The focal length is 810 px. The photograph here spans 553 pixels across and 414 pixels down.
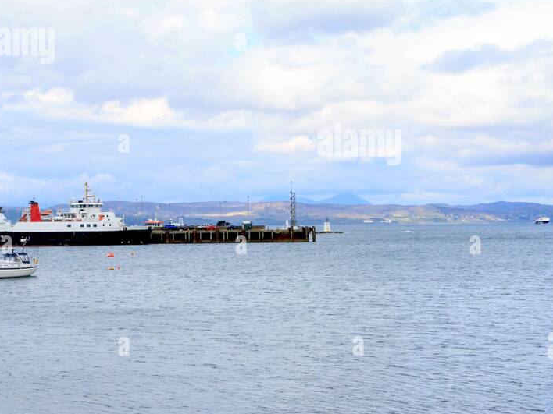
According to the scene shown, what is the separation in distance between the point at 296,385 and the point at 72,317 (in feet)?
101

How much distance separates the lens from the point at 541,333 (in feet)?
166

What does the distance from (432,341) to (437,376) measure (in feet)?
36.5

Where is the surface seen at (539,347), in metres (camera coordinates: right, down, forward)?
(15.00, 8.05, 45.04)

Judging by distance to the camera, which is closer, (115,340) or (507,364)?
(507,364)

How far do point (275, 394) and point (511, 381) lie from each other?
35.3 feet

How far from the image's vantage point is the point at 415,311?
63.9 metres

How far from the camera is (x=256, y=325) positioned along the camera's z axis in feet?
187

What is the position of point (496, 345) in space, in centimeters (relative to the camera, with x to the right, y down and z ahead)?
(1285, 810, 4637)

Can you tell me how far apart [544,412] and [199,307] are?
138 ft

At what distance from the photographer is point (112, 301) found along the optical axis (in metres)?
75.2

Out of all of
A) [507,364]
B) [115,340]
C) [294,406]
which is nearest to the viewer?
[294,406]

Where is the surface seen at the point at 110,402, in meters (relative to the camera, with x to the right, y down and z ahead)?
(-6.66, 7.94, 33.86)

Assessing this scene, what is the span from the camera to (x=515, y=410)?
3066 cm

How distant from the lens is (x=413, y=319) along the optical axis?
5910cm

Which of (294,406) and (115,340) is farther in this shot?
(115,340)

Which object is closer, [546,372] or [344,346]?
[546,372]

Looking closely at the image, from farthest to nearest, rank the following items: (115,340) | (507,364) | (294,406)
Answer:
(115,340) → (507,364) → (294,406)

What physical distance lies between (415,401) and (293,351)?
13985 millimetres

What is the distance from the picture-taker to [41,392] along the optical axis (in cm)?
3632

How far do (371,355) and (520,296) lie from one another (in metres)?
35.1

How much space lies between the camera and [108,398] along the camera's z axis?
34544 millimetres

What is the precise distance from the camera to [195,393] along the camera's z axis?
35.2 meters
